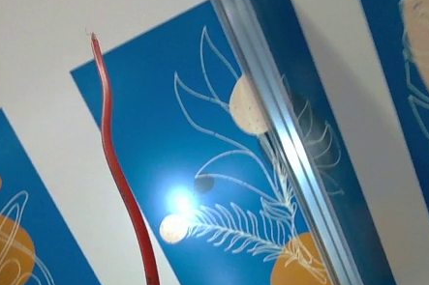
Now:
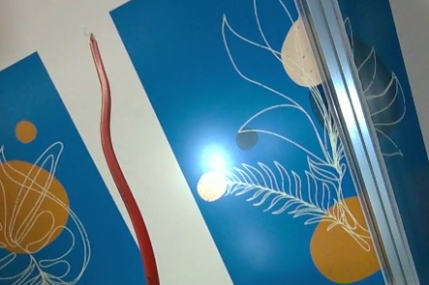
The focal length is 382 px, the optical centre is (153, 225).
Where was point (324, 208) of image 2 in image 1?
[281, 244]
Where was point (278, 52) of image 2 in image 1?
[227, 104]
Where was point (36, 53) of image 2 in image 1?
[0, 109]
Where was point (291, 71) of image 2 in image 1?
[239, 120]
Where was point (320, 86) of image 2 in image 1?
[266, 133]
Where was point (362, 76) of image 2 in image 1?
[302, 125]
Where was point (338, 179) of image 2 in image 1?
[291, 217]
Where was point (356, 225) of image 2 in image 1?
[311, 259]
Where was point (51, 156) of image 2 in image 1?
[17, 206]
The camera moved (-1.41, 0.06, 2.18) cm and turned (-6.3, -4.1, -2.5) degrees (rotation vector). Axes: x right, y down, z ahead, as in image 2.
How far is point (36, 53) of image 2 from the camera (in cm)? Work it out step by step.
Match in image 1: (0, 109)
Lens distortion: small
Corrected for the turn = (0, 109) rotated by (6.3, 4.1, 2.5) degrees = (31, 59)
Parallax in y = 59 - 53 = 6 px, too small to triangulate
Estimated depth ≈ 57.6 cm
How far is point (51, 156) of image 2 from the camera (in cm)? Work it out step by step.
Match in image 1: (17, 206)
Lens distortion: small
Corrected for the turn = (17, 206) rotated by (6.3, 4.1, 2.5) degrees = (47, 159)
Parallax in x = 47 - 51 = -4 px, too small to triangulate
Estimated depth ≈ 62.2 cm
